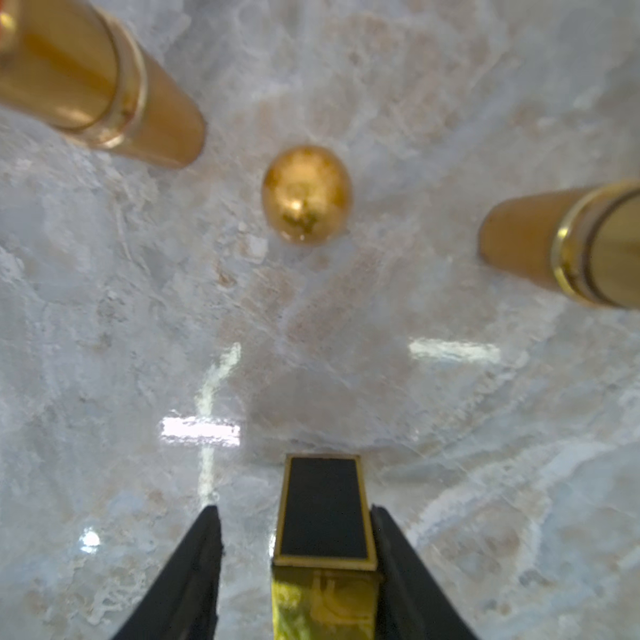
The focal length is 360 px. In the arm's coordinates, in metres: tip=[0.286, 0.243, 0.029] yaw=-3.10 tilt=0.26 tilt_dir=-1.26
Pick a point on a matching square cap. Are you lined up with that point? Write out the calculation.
Matching square cap: pixel (324, 510)
Going straight down, the gripper lands at: (301, 524)
Offset right in the picture ≈ 0.005 m
Offset up in the picture ≈ 0.008 m
Picture right, in the arm's axes = (cos(yaw), sin(yaw)) = (cos(-3.10), sin(-3.10)) = (-0.999, -0.042)
Picture up, in the arm's axes = (-sin(yaw), cos(yaw)) = (0.042, -0.999)
Move = offset right × picture right + offset up × picture up = 0.005 × (-0.999, -0.042) + 0.008 × (0.042, -0.999) = (-0.005, -0.008) m
Target = tip + move = (0.286, 0.243) + (-0.005, -0.008) = (0.281, 0.235) m
Length of the move = √((-0.005)² + (-0.008)²) = 0.009 m
Lined up (within 0.02 m)? 0.009 < 0.02, so yes
